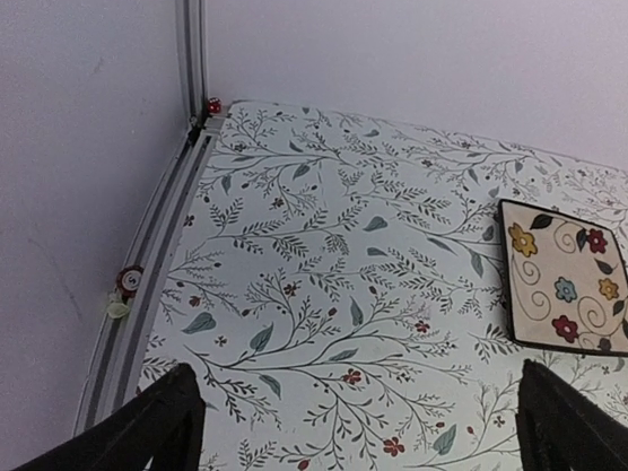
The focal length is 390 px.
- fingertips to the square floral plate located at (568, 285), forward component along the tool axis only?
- 278mm
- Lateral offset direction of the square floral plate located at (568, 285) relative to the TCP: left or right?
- right
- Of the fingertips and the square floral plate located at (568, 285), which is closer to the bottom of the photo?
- the fingertips
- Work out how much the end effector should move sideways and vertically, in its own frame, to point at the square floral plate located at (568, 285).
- 266mm to the right and 201mm down
